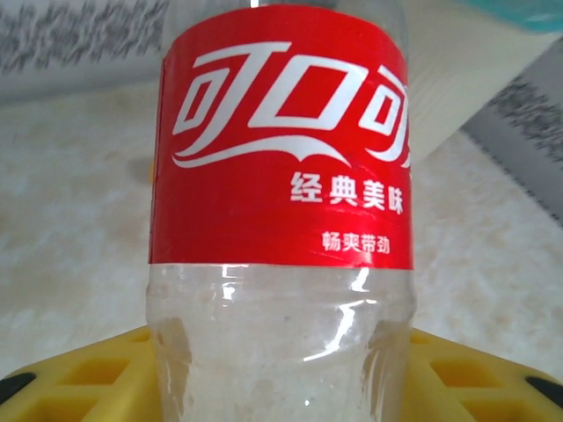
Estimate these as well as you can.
Could you estimate how far the bottle seen at (279, 149) is from the camera (inches)? Leave out the unit.
2.3
Estimate the camera's range to point (534, 108). [inches] Leave out the unit.
24.2
which is deeper point (181, 38) or point (533, 251)
point (533, 251)
Which one is closer to the lens, point (164, 235) or point (500, 40), in this image?
point (164, 235)
Camera distance of point (544, 290) (inches)? Leave out the unit.
19.3
From where this photo was taken, how far away is point (110, 222) (inches)? Leave out the unit.
14.2
Distance from the bottle seen at (279, 149) to point (500, 40) (inches)? Leave out the unit.
14.9
Estimate the distance that separates point (164, 235) and point (533, 251). [inches] Leave out the unit.
24.7
